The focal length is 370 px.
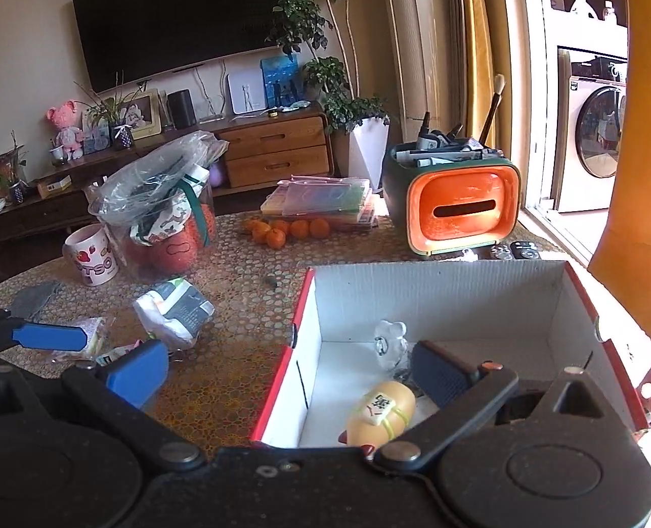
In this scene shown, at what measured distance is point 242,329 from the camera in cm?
48.2

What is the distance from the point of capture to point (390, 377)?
385 millimetres

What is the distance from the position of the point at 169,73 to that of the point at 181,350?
1.948 metres

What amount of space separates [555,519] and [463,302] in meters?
0.364

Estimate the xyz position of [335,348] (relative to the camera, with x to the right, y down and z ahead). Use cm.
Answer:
(1.2, 9.7, 43.0)

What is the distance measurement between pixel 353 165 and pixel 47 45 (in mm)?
2020

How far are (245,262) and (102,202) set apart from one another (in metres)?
0.268

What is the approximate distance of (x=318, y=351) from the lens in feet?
1.366

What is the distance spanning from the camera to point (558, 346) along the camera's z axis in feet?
1.148

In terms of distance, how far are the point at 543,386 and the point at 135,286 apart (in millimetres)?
646

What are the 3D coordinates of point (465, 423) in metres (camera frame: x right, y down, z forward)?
(0.028, 0.031, 0.066)

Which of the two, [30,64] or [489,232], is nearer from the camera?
[489,232]

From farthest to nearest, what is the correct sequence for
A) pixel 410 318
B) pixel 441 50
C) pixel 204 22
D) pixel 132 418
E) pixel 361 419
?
pixel 204 22 → pixel 441 50 → pixel 410 318 → pixel 361 419 → pixel 132 418

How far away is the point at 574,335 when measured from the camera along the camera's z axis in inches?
12.09

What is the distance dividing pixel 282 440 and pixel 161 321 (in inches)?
8.77

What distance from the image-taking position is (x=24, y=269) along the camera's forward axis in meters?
1.766

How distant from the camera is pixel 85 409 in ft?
0.208

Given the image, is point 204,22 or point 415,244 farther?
point 204,22

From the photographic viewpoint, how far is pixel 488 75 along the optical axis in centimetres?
139.6

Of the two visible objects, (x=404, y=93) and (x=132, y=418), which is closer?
(x=132, y=418)

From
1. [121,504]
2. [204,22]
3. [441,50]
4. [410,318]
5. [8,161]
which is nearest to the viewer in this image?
[121,504]

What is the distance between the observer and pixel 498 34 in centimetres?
127.7

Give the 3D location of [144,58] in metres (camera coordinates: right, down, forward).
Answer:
(-0.965, -1.128, 1.661)
